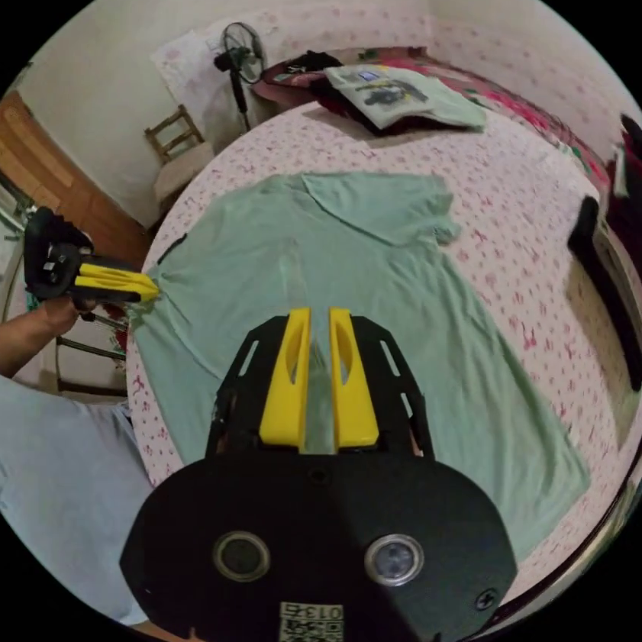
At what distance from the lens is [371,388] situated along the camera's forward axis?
7.4 cm

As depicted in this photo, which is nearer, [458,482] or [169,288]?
[458,482]

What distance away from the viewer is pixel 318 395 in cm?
20.5

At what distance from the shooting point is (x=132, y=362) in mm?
250

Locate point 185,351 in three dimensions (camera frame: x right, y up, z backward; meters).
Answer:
(-0.174, -0.040, -0.241)

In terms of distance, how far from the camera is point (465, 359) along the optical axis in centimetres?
19.2

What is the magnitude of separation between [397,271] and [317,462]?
0.730ft

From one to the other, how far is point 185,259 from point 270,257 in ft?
0.49

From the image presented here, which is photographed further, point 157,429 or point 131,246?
point 131,246

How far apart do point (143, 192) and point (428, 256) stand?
74.73 inches

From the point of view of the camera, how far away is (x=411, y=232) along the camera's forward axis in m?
0.24

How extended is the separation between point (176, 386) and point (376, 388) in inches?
10.29

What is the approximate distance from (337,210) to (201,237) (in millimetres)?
218

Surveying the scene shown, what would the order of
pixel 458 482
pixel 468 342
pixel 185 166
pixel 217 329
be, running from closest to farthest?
pixel 458 482, pixel 468 342, pixel 217 329, pixel 185 166

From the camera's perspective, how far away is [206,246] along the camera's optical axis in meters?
0.29

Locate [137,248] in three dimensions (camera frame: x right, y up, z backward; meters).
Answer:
(-1.265, 0.486, -1.093)

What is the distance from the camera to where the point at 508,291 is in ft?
0.66

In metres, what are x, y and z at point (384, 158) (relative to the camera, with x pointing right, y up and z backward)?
(0.111, 0.277, -0.295)

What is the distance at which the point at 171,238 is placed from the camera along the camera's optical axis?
0.31 metres

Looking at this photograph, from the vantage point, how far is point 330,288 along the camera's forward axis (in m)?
0.24

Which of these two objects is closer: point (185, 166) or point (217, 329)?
point (217, 329)

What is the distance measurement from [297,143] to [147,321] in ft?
1.41

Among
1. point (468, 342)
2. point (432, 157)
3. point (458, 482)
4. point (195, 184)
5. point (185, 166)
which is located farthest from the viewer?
point (185, 166)
